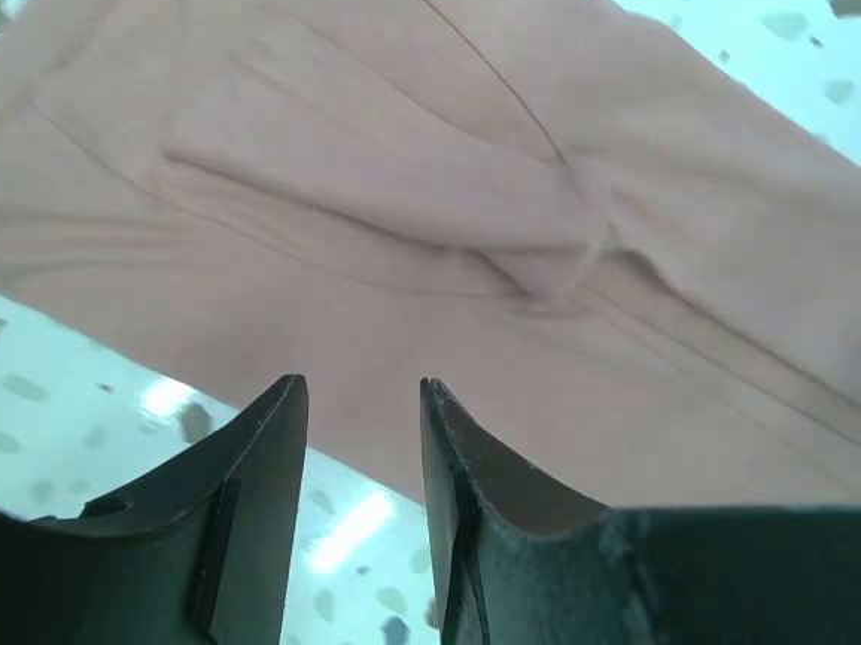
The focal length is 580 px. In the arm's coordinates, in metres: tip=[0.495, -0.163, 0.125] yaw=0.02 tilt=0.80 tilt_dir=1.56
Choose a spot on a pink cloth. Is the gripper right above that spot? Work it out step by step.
Pink cloth: pixel (370, 161)
Where the gripper would land: (364, 336)
Error right in the image ≈ 0.003 m
Error up in the image ≈ 0.077 m
Image right, in the arm's axes = (cos(yaw), sin(yaw)) = (cos(0.02), sin(0.02)) = (1.000, 0.020)
Image up, in the arm's axes = (-sin(yaw), cos(yaw)) = (-0.020, 1.000)
Move = error right × image right + error up × image up = 0.003 × (1.000, 0.020) + 0.077 × (-0.020, 1.000) = (0.001, 0.077) m
New position = tip + move = (0.495, -0.163) + (0.001, 0.077) = (0.496, -0.086) m
Distance to move = √(0.001² + 0.077²) = 0.077 m
Lined up (within 0.02 m)? 0.077 ≥ 0.02, so no
